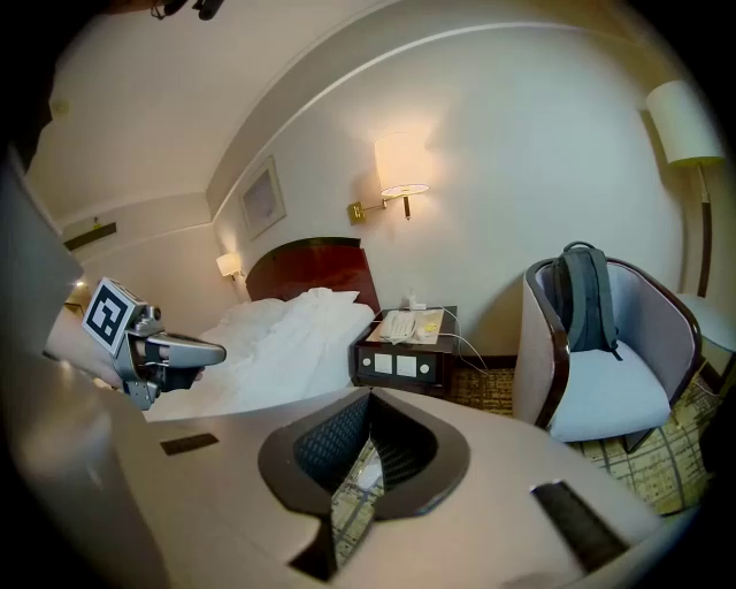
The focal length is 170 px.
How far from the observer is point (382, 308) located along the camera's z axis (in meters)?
1.26

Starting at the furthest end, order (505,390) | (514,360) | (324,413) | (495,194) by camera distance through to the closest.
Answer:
(514,360) → (505,390) → (495,194) → (324,413)

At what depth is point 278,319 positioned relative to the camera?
1042mm

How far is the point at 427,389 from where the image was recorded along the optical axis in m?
0.68

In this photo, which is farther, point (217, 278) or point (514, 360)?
point (217, 278)

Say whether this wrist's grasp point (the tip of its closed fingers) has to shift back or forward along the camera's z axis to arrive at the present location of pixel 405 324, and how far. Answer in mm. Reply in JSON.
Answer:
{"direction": "forward", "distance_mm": 738}

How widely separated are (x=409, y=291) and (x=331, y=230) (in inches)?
27.87

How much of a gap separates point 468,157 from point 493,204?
0.28 metres

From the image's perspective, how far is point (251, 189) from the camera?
1.47m

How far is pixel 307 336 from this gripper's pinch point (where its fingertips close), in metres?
0.75

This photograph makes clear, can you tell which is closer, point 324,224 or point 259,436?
point 259,436

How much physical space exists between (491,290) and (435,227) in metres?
0.48

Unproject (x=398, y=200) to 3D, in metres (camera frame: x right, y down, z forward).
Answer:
(0.175, -0.570, 0.923)

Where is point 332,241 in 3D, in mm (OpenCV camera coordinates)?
(-259, -423, 1222)

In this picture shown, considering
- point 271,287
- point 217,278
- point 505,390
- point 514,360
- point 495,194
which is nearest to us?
point 495,194

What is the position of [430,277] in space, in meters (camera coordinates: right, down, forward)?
(0.376, -0.127, 1.012)

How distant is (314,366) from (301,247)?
3.459 ft

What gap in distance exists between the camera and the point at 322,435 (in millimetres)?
61

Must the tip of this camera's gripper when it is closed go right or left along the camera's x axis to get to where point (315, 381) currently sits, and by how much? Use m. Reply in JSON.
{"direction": "left", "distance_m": 0.226}

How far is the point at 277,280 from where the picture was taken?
5.697 ft

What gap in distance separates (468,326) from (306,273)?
1330 millimetres

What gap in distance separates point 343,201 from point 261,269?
1.36 meters

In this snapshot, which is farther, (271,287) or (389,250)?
(271,287)

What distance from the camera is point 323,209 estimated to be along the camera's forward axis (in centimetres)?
117.2

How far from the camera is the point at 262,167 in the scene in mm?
1293

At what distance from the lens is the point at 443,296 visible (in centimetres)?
101.6

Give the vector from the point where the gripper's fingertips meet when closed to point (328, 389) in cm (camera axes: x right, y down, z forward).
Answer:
(-18.6, 38.5, 66.9)
